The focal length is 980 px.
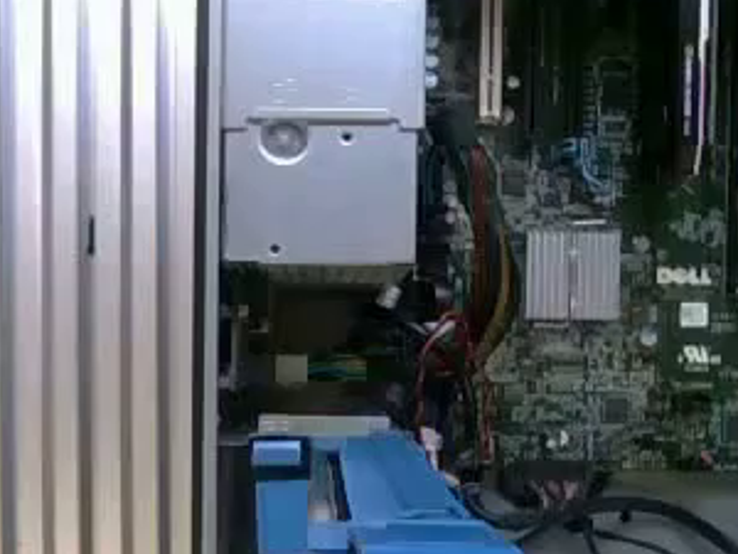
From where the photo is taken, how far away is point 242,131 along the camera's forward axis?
0.317m

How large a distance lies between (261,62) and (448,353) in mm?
141

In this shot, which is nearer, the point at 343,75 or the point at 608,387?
the point at 343,75

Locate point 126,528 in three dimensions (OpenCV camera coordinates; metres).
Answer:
(-0.120, 0.124, 0.466)

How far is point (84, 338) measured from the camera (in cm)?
47.4

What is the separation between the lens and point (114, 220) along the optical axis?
0.479 m

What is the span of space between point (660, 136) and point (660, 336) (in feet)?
0.318

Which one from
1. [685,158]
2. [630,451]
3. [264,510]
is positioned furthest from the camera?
[630,451]

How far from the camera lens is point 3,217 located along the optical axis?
47.5 cm

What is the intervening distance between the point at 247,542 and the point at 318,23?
176mm

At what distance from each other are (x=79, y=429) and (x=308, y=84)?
236 mm

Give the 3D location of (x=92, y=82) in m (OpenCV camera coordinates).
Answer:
(-0.136, -0.095, 0.485)

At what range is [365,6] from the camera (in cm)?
32.3

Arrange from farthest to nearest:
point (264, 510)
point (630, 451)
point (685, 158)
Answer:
point (630, 451), point (685, 158), point (264, 510)

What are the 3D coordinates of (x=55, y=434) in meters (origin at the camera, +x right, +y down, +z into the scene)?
(-0.155, 0.077, 0.468)

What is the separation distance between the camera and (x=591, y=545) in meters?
0.455

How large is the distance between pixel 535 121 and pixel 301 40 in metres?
0.178

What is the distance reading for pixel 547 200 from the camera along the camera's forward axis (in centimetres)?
46.7

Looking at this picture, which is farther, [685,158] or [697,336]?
[697,336]

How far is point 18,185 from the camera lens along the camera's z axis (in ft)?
1.565

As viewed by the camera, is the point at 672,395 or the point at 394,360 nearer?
the point at 394,360

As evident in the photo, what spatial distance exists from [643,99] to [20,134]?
0.296 metres

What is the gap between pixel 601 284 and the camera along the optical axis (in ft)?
1.521
